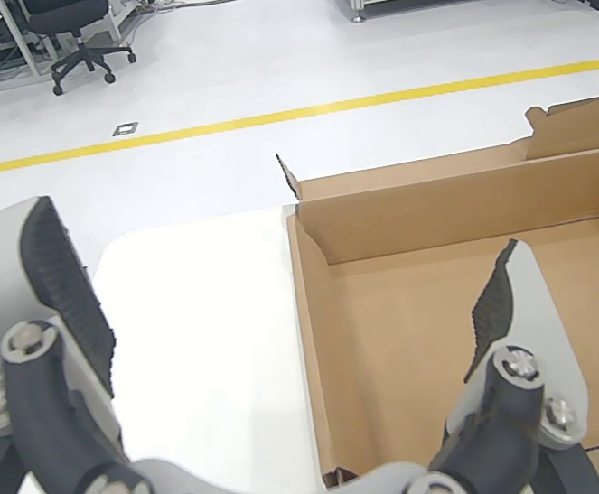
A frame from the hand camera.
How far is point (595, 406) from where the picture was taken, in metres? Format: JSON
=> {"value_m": 0.29}
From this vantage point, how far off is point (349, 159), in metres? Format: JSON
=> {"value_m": 1.77}
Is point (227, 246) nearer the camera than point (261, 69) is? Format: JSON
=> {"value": true}
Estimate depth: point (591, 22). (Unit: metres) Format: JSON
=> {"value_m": 2.39}
